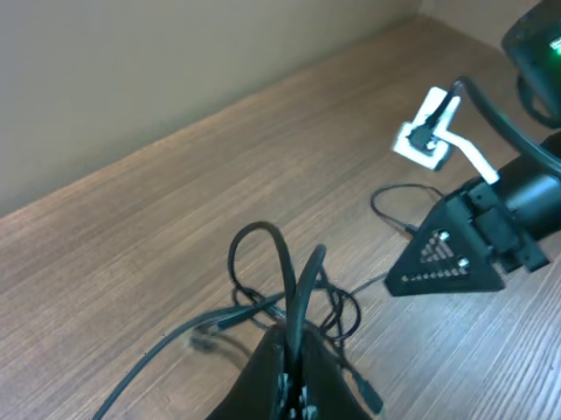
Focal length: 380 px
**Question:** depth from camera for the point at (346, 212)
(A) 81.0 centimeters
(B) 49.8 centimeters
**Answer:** (B) 49.8 centimeters

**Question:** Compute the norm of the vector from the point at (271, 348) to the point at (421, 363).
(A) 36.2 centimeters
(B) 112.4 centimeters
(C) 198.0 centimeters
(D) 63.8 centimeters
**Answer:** (A) 36.2 centimeters

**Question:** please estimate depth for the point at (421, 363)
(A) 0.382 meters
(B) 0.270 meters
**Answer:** (A) 0.382 meters

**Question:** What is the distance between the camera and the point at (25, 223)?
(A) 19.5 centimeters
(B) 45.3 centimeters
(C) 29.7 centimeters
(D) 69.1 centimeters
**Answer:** (B) 45.3 centimeters

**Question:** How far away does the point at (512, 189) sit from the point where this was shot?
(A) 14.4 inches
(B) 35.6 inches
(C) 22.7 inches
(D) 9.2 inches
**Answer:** (D) 9.2 inches

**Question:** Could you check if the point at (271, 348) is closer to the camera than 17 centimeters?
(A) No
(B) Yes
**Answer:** (B) Yes

